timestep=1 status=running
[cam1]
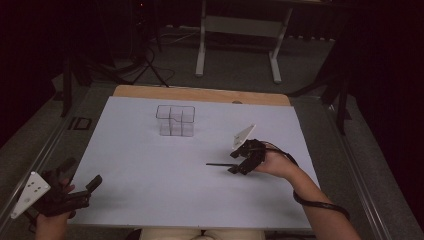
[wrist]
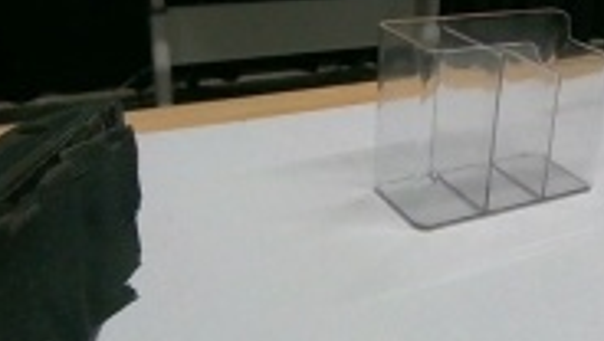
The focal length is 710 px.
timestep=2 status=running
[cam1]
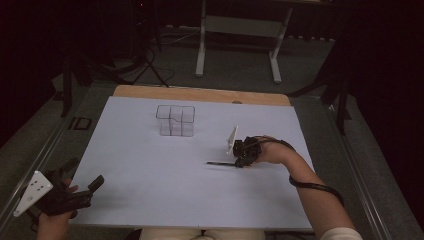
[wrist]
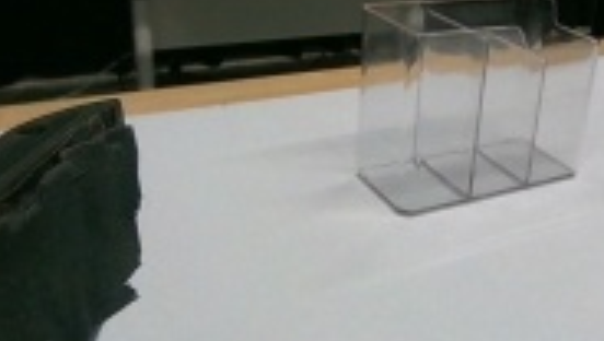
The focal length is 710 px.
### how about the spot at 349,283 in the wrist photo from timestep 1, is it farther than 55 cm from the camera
No.

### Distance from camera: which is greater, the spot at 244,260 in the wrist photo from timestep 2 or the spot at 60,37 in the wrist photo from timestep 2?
spot at 60,37 in the wrist photo from timestep 2

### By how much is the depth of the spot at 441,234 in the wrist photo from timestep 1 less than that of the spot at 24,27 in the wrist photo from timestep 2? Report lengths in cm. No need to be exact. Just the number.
173

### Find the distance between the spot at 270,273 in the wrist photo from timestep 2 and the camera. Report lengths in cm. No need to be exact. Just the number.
33

